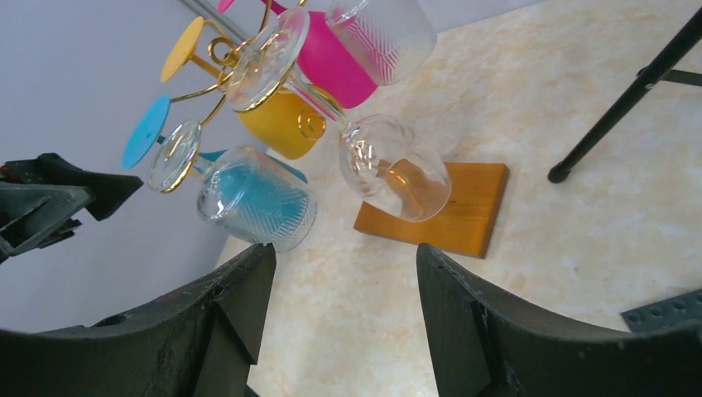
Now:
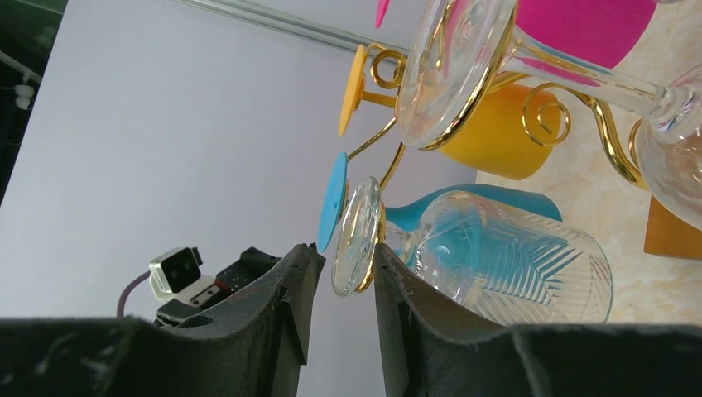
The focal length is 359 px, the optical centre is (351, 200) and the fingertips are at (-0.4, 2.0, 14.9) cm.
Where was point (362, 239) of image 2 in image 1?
[182, 158]
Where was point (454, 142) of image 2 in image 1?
[255, 118]
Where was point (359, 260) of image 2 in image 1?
[175, 172]
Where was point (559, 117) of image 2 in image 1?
[320, 124]
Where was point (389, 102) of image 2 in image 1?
[213, 71]
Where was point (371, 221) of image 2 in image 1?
[191, 148]
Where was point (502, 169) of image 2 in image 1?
[282, 149]
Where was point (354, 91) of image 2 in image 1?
[187, 52]
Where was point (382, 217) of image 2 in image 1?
[197, 149]
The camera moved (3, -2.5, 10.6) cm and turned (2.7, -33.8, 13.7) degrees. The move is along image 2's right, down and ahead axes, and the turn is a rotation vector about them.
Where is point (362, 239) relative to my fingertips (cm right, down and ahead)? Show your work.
In image 1: (182, 158)
Lens distortion: small
Without the rotation = (182, 158) rotated by (-2.7, 33.8, -13.7) degrees = (401, 191)
Parallax in y = 191 - 239 = -48 px
Pixels from centre = 191 - 200 = -9 px
Depth = (focal length * move down - pixels from centre * move ahead) / parallax = (359 * (-2.5) - (-9) * 10.6) / (-48) = (-897.5 - (-95.4)) / (-48) = -802.1 / (-48) = 16.7 cm
Right of the camera = (x - centre x) * depth / focal length = (362 - 351) * 16.7 / 359 = 0.5 cm
Down from the camera = (y - centre y) * depth / focal length = (239 - 200) * 16.7 / 359 = 1.8 cm
Offset = (right, down, depth) - fingertips = (0.5, 1.8, 16.7) - (-0.4, 2.0, 14.9) = (0.9, -0.2, 1.8) cm
If I closed now, would that point be between the fingertips? maybe
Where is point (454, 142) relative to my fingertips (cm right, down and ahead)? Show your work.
In image 1: (255, 118)
Lens distortion: small
Without the rotation = (255, 118) rotated by (-2.7, 33.8, -13.7) degrees = (456, 135)
Parallax in y = 135 - 142 = -7 px, too small to triangulate
Depth ≈ 29.7 cm
Right of the camera = (x - centre x) * depth / focal length = (454 - 351) * 29.7 / 359 = 8.5 cm
Down from the camera = (y - centre y) * depth / focal length = (142 - 200) * 29.7 / 359 = -4.8 cm
Offset = (right, down, depth) - fingertips = (8.5, -4.8, 29.7) - (-0.4, 2.0, 14.9) = (8.9, -6.8, 14.8) cm
If I closed now, would that point be between the fingertips? no
